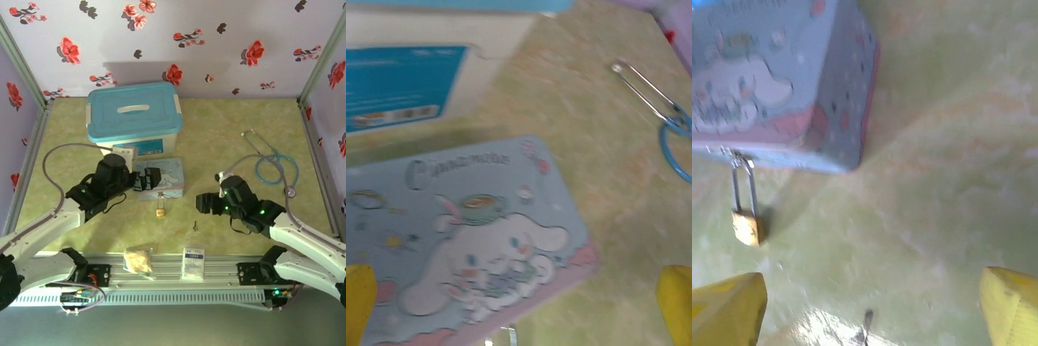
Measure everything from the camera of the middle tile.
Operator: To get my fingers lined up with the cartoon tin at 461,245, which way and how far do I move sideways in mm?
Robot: left 36 millimeters
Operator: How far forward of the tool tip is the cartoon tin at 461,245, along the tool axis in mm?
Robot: 72 millimeters
